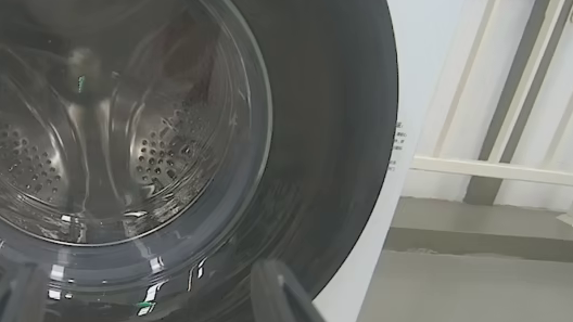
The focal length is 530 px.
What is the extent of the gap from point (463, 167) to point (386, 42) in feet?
4.137

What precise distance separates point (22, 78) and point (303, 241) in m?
0.292

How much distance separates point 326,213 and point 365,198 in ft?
0.115

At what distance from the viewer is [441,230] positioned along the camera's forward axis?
5.548 ft

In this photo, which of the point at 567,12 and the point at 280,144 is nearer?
the point at 280,144

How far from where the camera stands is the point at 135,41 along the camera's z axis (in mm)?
450

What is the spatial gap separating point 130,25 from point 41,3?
7.5cm

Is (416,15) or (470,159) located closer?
(416,15)

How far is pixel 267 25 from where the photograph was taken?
17.38 inches

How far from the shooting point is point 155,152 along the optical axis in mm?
494

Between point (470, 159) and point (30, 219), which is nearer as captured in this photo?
point (30, 219)

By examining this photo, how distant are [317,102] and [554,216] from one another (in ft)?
5.528

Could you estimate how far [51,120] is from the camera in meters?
0.461

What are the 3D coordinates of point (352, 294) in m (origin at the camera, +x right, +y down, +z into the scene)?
(0.071, 0.145, 0.588)

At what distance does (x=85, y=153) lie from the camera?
48.0cm

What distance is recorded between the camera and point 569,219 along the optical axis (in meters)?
1.884

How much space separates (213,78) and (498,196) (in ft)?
5.428

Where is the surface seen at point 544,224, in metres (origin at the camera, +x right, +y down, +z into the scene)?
(0.788, 0.213, 1.859)

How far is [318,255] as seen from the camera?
0.497 m

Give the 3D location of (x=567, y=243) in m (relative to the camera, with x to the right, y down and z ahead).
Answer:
(0.818, 0.257, 1.776)

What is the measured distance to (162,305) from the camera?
479 mm
